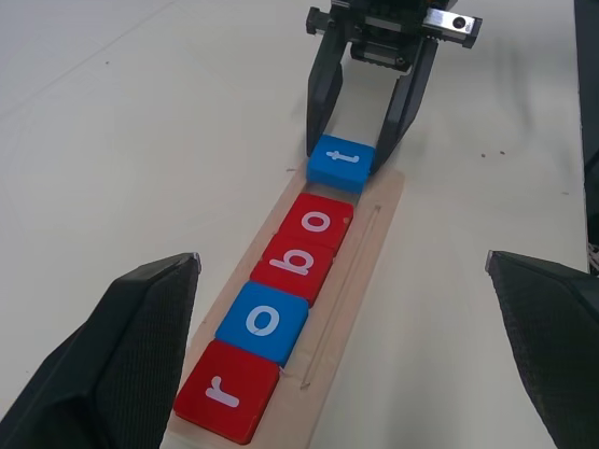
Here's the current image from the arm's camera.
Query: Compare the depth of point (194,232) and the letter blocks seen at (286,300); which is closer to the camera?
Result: letter blocks seen at (286,300)
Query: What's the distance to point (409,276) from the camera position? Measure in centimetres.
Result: 19.9
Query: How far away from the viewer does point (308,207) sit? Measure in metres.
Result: 0.219
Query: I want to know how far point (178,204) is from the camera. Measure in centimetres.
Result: 23.4
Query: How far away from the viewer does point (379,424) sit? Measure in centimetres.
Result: 15.7
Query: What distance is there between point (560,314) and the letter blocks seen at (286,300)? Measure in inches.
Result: 4.7
